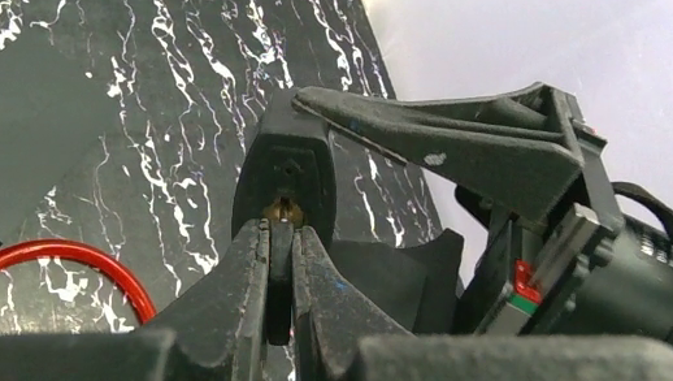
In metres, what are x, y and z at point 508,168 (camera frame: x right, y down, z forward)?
(0.047, -0.006, 0.159)

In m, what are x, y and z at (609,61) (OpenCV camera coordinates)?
(0.322, -0.153, 0.684)

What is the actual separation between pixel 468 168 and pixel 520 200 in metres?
0.017

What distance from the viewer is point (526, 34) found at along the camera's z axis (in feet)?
2.450

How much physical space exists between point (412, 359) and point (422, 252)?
0.688ft

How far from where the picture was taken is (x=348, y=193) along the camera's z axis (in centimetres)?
68.7

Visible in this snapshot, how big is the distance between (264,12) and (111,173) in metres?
0.324

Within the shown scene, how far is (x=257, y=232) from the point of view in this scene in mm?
133

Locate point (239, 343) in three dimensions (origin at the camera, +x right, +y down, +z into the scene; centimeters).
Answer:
(-1.2, 2.0, 7.2)

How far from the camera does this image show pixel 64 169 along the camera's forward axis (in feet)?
1.377

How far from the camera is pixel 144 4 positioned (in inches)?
22.11

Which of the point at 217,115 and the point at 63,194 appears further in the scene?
the point at 217,115

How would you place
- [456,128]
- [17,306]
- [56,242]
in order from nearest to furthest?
[456,128] < [17,306] < [56,242]

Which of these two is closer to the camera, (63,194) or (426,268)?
(426,268)

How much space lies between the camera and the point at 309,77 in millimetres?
714

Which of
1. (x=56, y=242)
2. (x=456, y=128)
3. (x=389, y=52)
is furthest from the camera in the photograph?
(x=389, y=52)

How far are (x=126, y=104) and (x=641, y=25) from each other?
0.574 meters

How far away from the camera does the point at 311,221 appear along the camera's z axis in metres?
0.170

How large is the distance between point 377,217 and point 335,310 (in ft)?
2.044

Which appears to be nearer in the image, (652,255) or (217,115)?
(652,255)

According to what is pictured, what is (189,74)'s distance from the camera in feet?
1.877

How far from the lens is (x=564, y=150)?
156mm

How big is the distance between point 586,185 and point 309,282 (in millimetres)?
117
